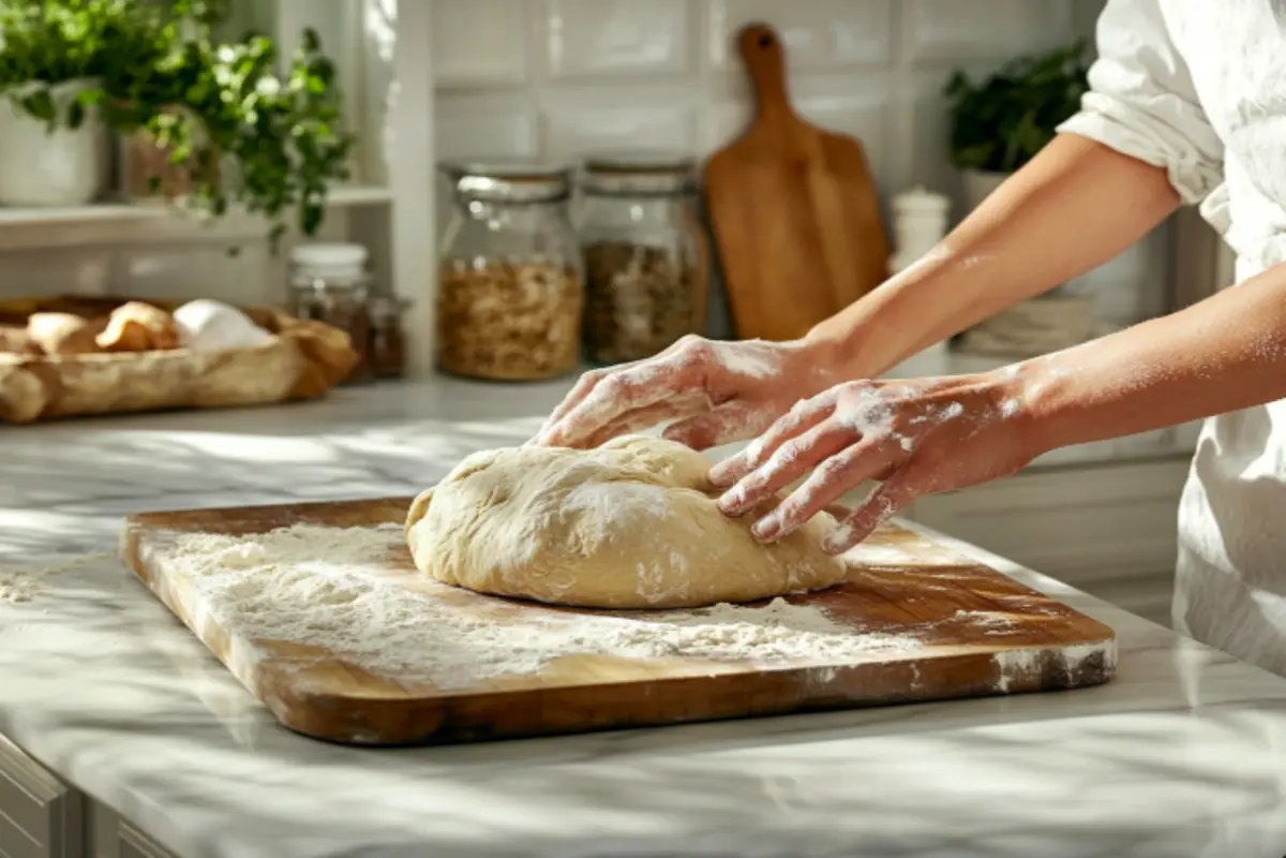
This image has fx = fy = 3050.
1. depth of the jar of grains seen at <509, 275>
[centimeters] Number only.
252.8
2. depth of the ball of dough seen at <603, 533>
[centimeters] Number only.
179.2
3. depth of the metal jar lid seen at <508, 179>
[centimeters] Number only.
252.3
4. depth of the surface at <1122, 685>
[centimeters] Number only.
173.8
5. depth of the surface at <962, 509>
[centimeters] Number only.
240.8
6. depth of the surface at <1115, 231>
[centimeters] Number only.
200.5
